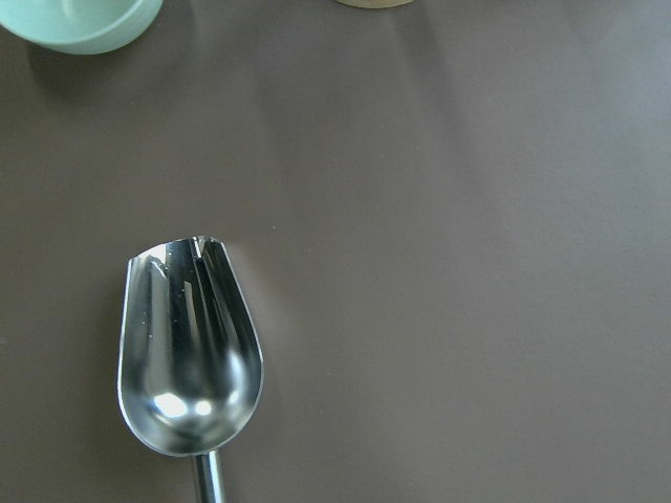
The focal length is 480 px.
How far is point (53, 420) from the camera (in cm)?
36.0
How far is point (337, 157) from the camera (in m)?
0.361
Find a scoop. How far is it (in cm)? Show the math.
Location: (190, 381)
Opposite edges: (184, 454), (201, 237)
Span in the image = sqrt((201 - 184)^2 + (454 - 237)^2) = 218 px
Physical span ≈ 14.9 cm
Depth = focal length * physical span / span in the image = 480 * 14.9 / 218 = 32.8 cm
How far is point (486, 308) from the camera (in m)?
0.349
